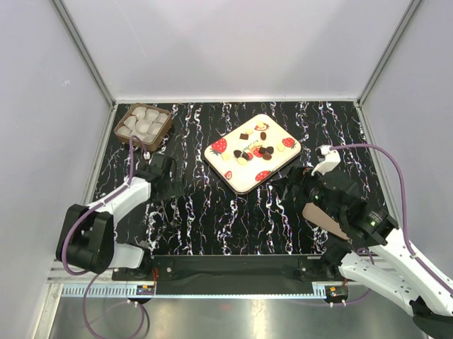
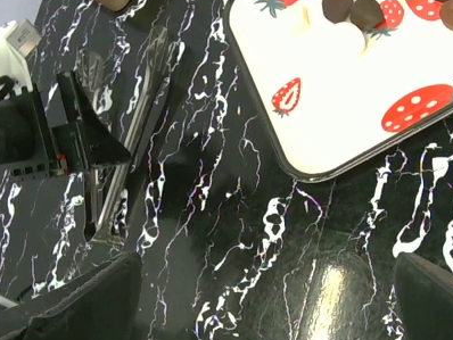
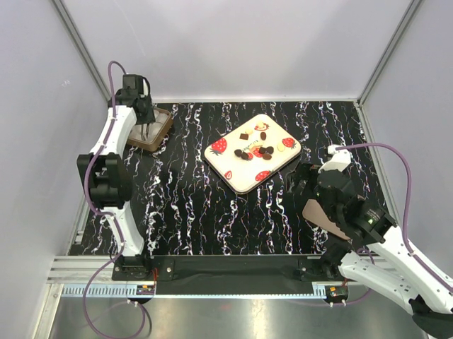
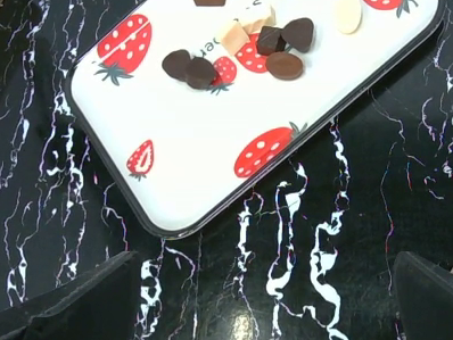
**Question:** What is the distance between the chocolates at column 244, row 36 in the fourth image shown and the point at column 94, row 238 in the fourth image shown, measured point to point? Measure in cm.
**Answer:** 25.8

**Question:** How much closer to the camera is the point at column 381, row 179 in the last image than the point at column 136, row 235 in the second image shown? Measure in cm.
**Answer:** 15.2

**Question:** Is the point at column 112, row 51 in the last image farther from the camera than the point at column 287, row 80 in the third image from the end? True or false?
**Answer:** true

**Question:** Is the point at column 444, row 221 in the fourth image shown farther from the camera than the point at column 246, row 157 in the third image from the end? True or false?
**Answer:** false

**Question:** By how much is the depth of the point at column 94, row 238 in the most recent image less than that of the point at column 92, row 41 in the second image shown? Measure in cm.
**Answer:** 21.1

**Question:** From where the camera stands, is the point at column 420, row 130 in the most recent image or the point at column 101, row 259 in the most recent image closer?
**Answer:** point at column 420, row 130 in the most recent image

